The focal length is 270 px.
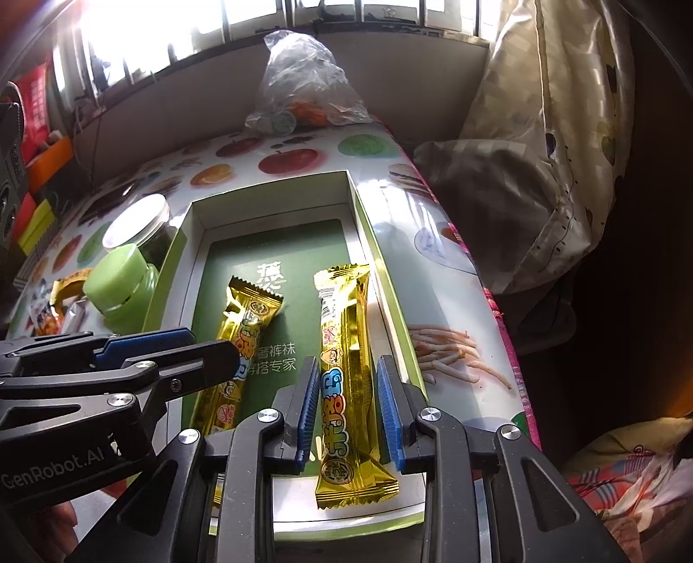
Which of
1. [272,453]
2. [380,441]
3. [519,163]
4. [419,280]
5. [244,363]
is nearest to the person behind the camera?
[272,453]

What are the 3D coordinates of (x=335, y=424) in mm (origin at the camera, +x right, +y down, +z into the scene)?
(-4, 56, 105)

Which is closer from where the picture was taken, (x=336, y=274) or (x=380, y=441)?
(x=380, y=441)

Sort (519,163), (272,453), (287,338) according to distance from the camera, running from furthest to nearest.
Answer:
(519,163)
(287,338)
(272,453)

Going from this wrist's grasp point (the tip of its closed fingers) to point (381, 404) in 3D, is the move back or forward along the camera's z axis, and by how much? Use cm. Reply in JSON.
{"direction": "back", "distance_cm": 3.3}

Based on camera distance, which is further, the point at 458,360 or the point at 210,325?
the point at 210,325

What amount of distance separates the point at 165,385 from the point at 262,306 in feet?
0.297

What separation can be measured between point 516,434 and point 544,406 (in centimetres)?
63.4

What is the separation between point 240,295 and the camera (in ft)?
0.518

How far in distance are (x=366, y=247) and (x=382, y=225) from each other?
0.045 metres

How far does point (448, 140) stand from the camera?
0.538 metres

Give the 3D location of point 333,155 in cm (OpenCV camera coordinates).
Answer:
(-1.6, -18.6, 32.0)

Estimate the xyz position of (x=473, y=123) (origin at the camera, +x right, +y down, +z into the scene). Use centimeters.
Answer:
(28.3, -38.0, 45.3)

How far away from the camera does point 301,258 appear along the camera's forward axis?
0.197 metres

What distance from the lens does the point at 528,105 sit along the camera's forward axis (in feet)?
1.171

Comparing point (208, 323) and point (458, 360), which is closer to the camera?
point (458, 360)

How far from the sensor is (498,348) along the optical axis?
0.469 feet

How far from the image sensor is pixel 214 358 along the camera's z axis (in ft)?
0.327

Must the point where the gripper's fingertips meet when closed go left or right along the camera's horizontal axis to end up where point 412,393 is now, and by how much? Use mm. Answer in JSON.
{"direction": "right", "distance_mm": 24}

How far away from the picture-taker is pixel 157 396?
0.064 metres

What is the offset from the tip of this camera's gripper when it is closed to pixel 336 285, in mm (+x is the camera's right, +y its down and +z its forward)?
(-6, -42, 24)

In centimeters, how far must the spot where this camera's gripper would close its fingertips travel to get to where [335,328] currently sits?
2.1

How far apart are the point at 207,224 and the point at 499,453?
0.269 meters

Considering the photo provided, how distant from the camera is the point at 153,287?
147 mm

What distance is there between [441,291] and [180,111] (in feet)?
2.168

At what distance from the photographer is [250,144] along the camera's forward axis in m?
0.391

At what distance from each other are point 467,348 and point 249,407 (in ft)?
0.424
